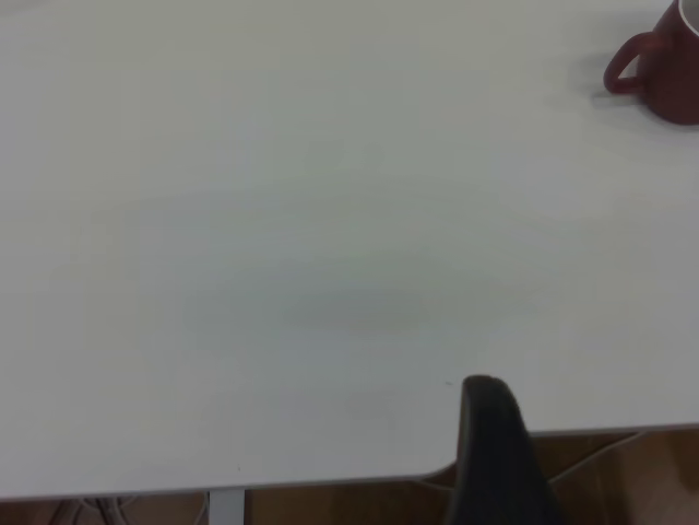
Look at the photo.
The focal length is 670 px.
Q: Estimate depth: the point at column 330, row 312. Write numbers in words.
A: Forty-one centimetres
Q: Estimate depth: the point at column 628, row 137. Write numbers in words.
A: Forty-seven centimetres
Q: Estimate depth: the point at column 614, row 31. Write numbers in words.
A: Fifty-one centimetres
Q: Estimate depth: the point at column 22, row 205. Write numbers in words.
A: Forty-four centimetres
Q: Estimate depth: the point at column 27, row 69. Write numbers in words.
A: Forty-nine centimetres
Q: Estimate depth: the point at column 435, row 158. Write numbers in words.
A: Forty-six centimetres
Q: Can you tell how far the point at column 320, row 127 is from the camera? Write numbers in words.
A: Forty-seven centimetres
